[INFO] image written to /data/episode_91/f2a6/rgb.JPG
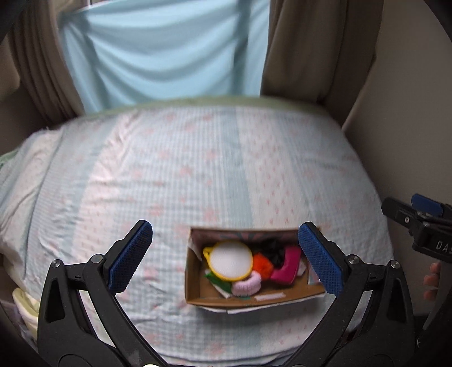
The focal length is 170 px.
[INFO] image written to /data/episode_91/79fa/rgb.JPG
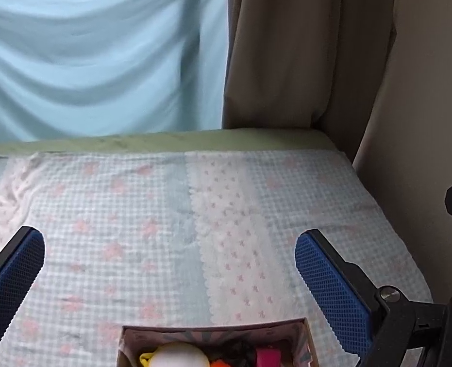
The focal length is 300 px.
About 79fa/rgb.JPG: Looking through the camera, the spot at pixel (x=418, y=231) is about 82.1 centimeters away.
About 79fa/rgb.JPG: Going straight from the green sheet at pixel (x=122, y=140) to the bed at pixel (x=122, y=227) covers 34.4 centimeters.
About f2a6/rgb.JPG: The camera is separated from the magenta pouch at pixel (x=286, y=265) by 35.1 centimeters.
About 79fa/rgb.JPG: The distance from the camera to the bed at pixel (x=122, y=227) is 67.0 centimeters.
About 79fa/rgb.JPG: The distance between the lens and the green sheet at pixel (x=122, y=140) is 90.0 centimeters.
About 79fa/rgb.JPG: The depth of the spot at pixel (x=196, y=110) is 116.1 centimeters.
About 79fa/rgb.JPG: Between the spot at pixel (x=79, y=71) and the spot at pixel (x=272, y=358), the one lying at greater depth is the spot at pixel (x=79, y=71).
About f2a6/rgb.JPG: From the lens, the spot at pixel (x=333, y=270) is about 6.5 centimeters away.
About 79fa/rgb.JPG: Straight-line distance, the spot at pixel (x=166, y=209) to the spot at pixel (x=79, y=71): 62.9 centimeters.
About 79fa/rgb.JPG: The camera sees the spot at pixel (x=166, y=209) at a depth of 72.8 centimeters.
